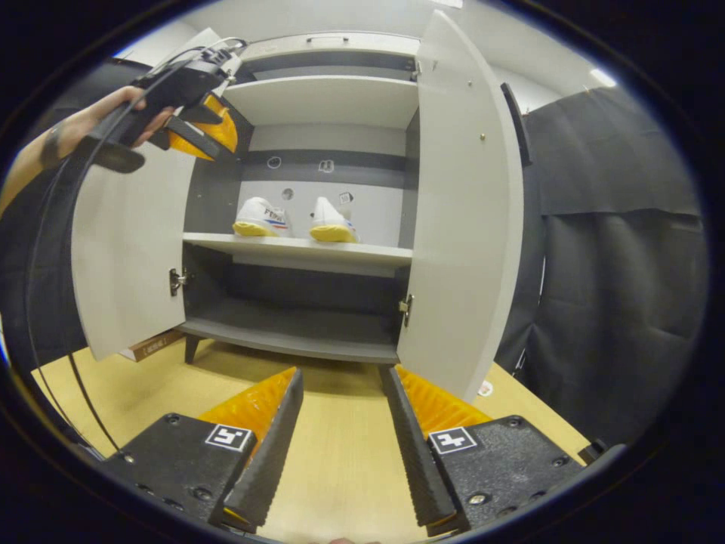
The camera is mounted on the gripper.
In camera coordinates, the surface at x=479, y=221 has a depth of 19.8 cm.
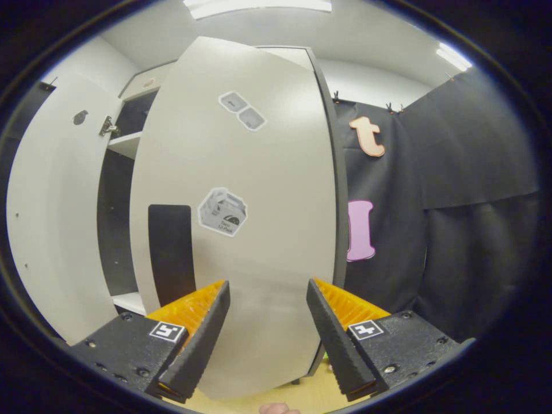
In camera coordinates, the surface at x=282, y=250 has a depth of 23.2 cm.
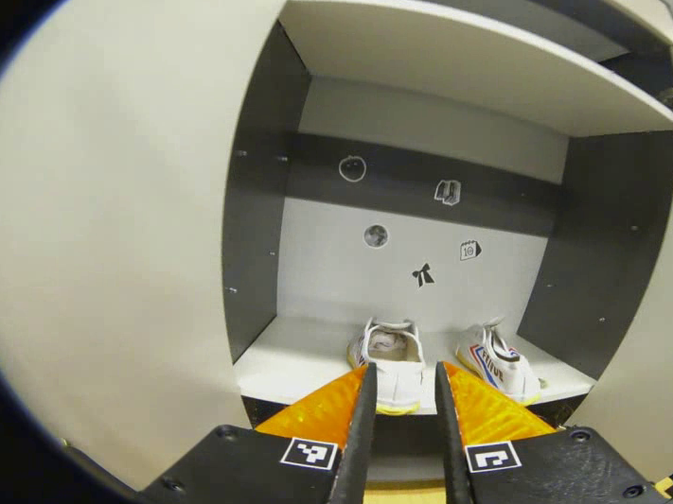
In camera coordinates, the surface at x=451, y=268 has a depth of 49.4 cm.
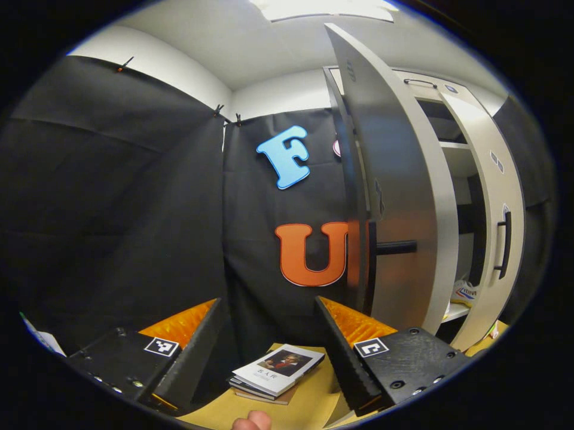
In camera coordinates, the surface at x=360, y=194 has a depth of 30.8 cm.
